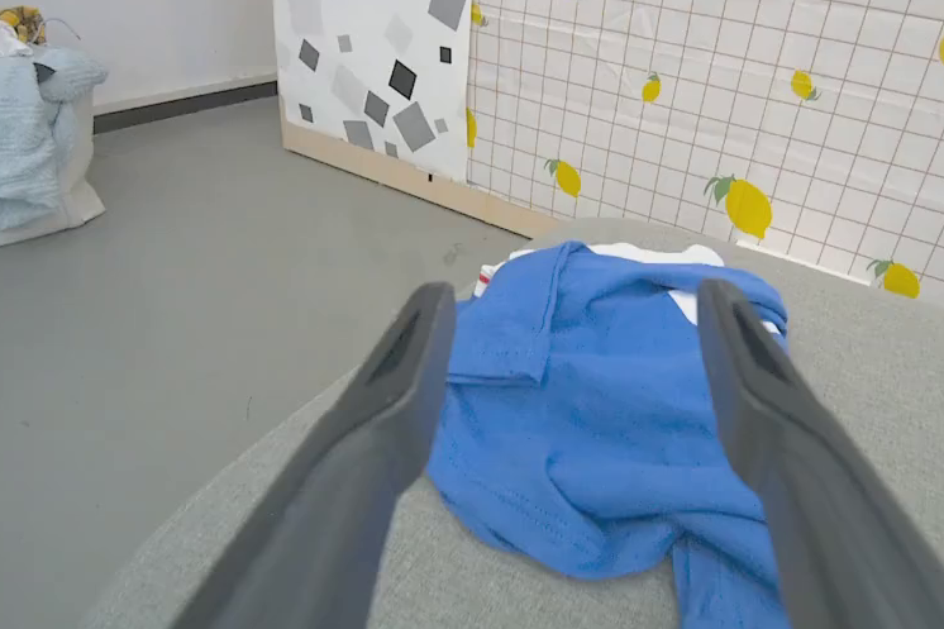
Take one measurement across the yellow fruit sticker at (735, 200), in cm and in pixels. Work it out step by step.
Actual size ≈ 10.8 cm
Endpoints: (708, 184), (770, 221)
Size in the image = √((770 - 708)² + (221 - 184)²) = 72 px
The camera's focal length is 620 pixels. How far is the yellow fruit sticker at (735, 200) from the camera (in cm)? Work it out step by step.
Distance = focal length · actual size / size in the image = 620 · 10.8 / 72 = 93.0 cm
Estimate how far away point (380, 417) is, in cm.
8.2
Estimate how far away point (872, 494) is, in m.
0.068
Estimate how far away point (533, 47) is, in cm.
101.8
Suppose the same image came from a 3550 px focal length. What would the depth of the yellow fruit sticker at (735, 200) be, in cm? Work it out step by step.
Distance = focal length · actual size / size in the image = 3550 · 10.8 / 72 = 532.5 cm
